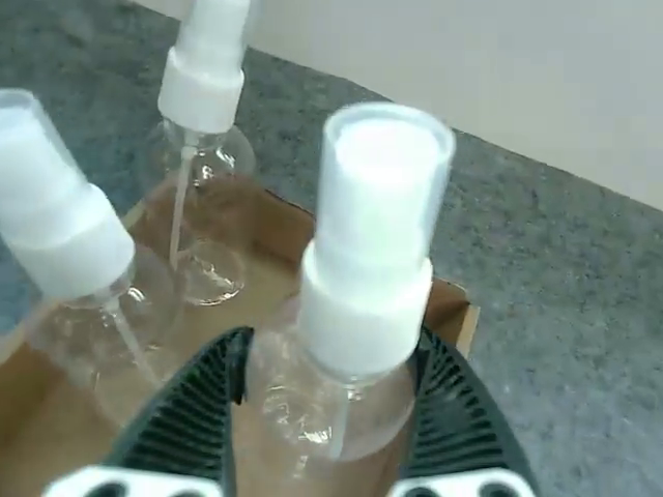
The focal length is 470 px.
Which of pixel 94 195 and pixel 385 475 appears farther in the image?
pixel 385 475

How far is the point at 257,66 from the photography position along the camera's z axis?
321 millimetres

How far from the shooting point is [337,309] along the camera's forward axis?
9.0 cm

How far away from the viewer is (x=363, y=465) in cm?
19.9

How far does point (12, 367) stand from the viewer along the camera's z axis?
0.161m

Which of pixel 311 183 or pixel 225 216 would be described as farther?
pixel 311 183

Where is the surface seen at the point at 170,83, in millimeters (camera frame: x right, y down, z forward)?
(-49, -47, 134)

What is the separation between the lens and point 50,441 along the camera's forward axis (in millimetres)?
181

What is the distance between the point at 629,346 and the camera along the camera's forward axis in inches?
10.35

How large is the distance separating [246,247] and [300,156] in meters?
0.096

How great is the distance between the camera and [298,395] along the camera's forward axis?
106mm

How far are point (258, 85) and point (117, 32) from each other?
0.099m

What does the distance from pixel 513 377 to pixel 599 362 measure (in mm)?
54

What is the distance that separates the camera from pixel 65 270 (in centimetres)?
10.0

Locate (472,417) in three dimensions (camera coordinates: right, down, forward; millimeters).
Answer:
(25, 32, 90)

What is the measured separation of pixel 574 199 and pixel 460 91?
0.348 feet

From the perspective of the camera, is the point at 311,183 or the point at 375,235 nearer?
the point at 375,235

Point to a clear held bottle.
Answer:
(347,415)
